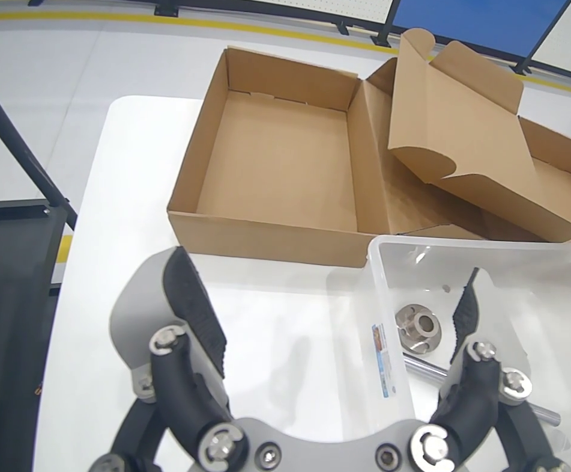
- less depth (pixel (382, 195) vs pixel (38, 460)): Pixel (38, 460).
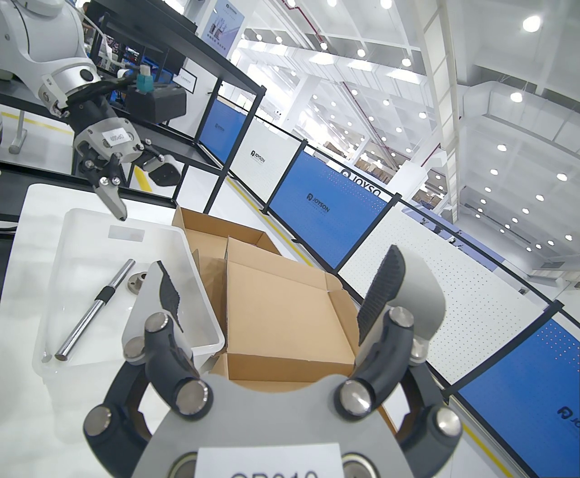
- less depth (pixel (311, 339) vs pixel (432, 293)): Pixel (432, 293).
